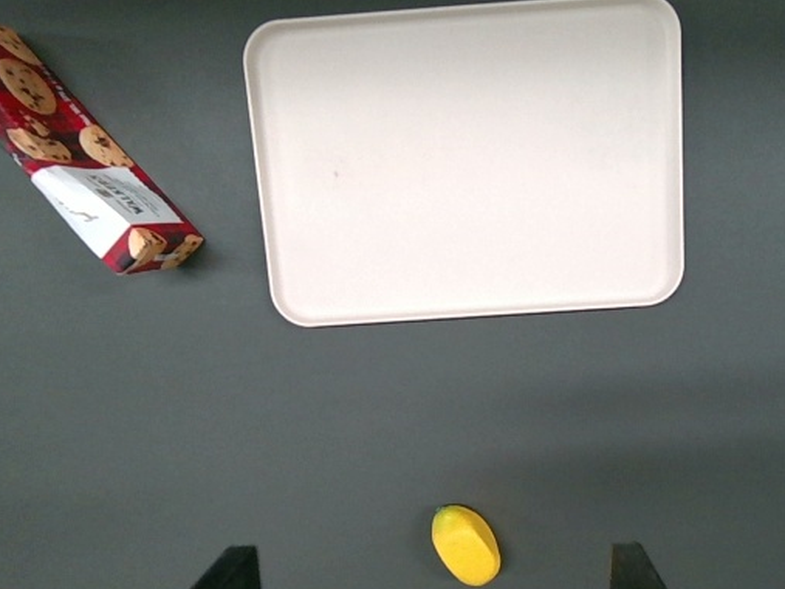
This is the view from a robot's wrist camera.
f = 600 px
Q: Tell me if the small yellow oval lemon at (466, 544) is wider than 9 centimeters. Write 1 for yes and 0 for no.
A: 0
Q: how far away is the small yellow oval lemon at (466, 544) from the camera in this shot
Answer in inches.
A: roughly 22.0 inches
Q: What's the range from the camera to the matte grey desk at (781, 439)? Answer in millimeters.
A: roughly 580 millimeters
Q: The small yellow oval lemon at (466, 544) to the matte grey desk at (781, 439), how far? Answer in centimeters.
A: roughly 32.0 centimeters
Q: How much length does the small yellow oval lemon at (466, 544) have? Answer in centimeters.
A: roughly 8.1 centimeters
